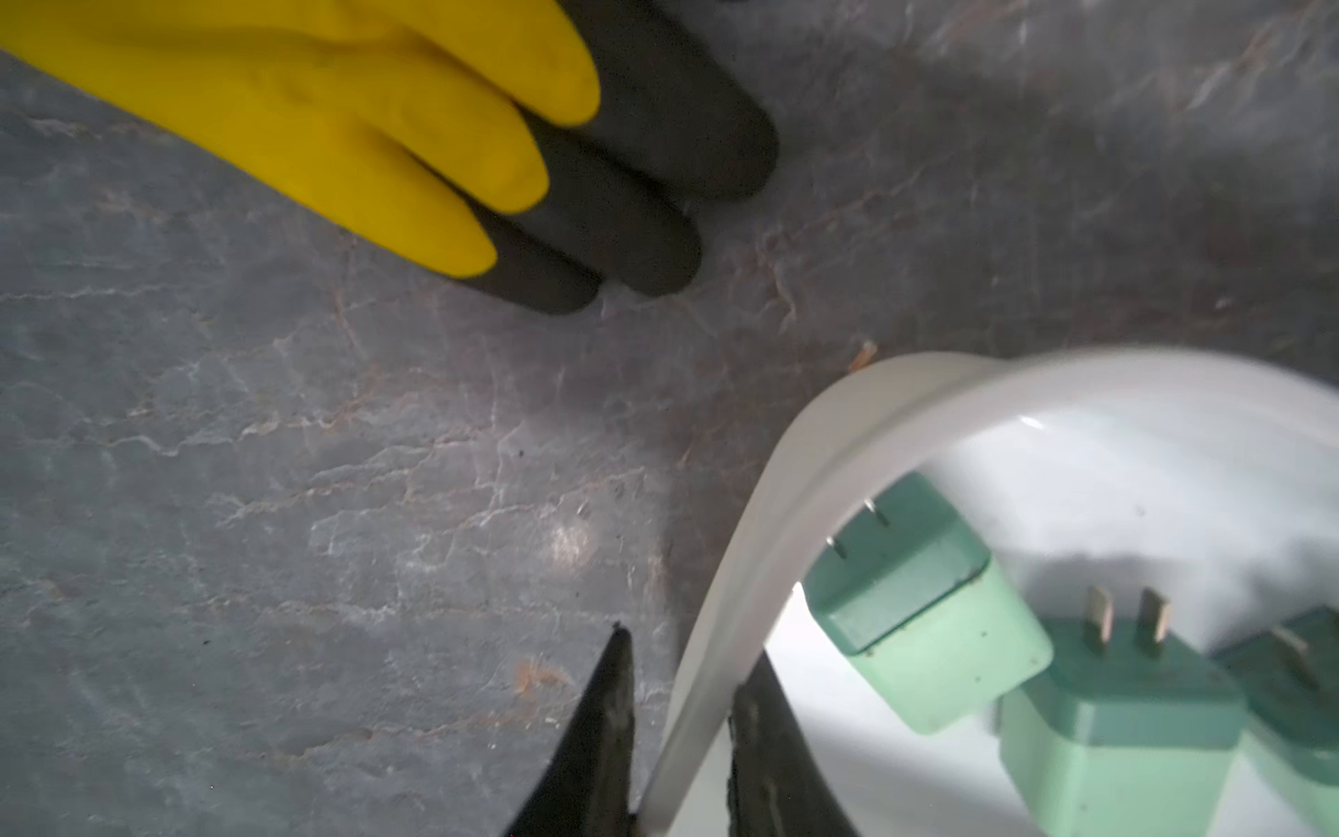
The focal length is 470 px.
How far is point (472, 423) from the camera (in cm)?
13.3
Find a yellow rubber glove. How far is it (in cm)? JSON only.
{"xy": [323, 91], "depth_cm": 9.3}
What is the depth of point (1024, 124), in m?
0.106
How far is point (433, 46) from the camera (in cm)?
9.0
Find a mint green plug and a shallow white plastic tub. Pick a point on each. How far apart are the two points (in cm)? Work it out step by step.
Mint green plug: pixel (913, 600), depth ≈ 10.2 cm
Shallow white plastic tub: pixel (1132, 469), depth ≈ 11.8 cm
Offset in the image plane ≈ 6.8 cm
Depth offset = 11.8 - 10.2 = 1.6 cm
Total distance = sqrt(offset in the image plane^2 + depth offset^2) = sqrt(6.8^2 + 1.6^2) = 7.0 cm
